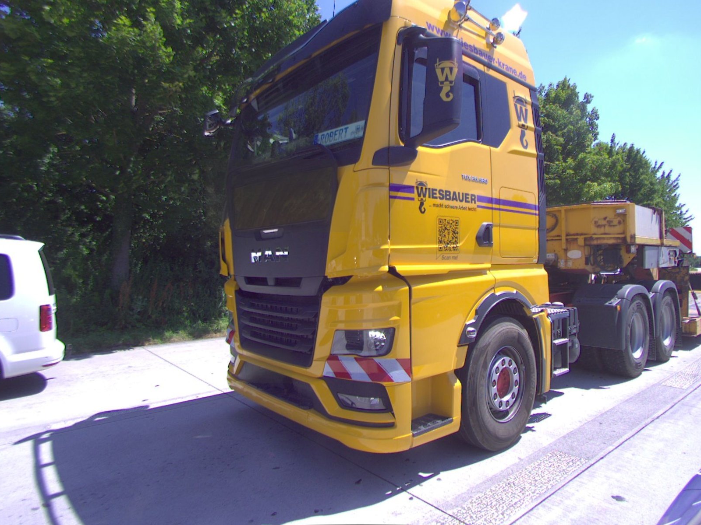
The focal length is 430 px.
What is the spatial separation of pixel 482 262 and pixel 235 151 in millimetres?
2675

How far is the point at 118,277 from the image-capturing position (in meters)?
10.8

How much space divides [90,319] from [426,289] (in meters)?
9.35

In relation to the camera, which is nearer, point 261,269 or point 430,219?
point 430,219

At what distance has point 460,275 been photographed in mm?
3190

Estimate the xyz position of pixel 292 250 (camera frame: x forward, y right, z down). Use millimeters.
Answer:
(3248, -425, -84)

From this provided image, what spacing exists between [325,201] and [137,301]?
30.2 ft

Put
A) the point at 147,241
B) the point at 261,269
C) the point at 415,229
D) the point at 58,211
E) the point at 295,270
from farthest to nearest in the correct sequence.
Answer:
the point at 147,241
the point at 58,211
the point at 261,269
the point at 295,270
the point at 415,229

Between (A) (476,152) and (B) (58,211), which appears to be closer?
(A) (476,152)

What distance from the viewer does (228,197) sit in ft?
14.1

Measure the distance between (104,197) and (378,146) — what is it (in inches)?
496

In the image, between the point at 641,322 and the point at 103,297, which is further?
the point at 103,297

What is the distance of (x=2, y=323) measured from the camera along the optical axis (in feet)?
16.2

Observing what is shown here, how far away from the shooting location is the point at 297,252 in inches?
126

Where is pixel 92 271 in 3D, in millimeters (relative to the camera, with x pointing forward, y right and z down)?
(11979, -6996, 220)

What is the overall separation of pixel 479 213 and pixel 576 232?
10.5 feet

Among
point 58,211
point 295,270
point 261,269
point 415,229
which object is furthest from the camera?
point 58,211

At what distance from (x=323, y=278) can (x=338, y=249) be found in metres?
0.26

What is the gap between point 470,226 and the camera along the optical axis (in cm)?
324

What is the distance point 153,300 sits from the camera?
36.1 feet

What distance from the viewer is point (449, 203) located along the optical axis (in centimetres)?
307

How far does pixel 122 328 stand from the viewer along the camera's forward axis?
33.0ft

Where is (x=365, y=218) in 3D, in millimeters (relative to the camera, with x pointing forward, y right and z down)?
(2733, 93, -268)
